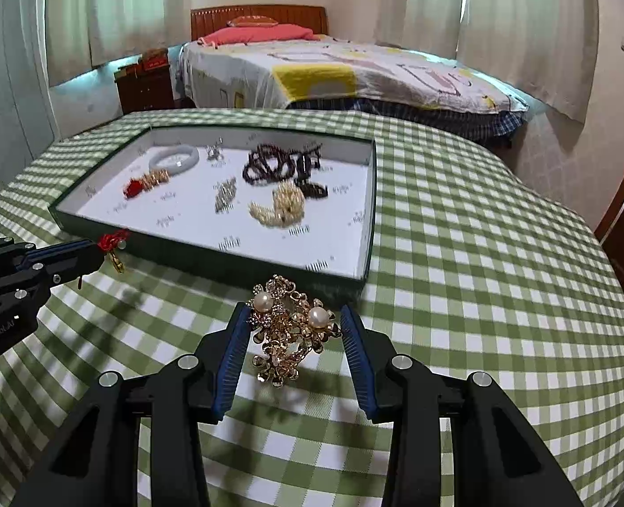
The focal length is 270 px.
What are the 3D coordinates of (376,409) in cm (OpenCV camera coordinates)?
(1.8, 4.2, 6.3)

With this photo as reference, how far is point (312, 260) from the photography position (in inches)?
8.27

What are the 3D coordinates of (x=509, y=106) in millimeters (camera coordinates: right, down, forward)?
(1016, -722, 964)

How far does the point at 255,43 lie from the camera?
4.761ft

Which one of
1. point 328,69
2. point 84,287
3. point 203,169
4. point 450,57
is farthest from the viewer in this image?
point 450,57

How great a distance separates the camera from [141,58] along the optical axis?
1.443 m

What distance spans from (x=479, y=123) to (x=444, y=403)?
1.265 m

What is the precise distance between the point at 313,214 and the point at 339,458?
19.7cm

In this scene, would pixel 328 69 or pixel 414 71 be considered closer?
pixel 328 69

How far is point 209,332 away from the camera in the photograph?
164 mm

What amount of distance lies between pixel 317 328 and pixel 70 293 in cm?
21.8

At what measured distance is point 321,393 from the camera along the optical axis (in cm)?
14.3

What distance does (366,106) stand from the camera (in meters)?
0.642

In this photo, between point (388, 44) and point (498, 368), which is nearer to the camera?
point (498, 368)

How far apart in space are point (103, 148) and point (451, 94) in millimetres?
1064

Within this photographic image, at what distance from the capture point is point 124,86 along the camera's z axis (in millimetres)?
1434

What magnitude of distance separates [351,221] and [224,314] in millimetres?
136

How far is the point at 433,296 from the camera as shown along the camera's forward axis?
0.634 feet

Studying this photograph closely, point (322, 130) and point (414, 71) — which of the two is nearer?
point (322, 130)

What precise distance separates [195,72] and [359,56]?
1.000 meters

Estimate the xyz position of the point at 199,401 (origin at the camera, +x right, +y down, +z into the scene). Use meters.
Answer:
(-0.029, 0.040, 0.061)

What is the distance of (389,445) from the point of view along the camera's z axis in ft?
0.395

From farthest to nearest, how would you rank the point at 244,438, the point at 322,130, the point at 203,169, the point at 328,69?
the point at 328,69
the point at 322,130
the point at 203,169
the point at 244,438
